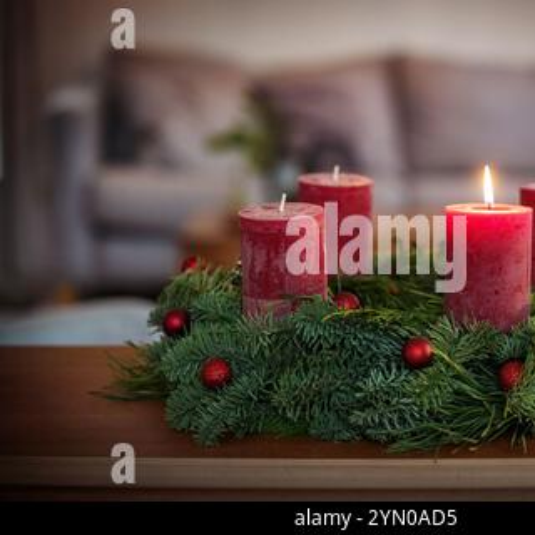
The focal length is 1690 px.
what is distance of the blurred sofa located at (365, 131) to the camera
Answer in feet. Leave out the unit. 15.4
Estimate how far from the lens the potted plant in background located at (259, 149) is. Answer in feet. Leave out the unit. 13.6
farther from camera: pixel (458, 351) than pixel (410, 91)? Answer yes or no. no
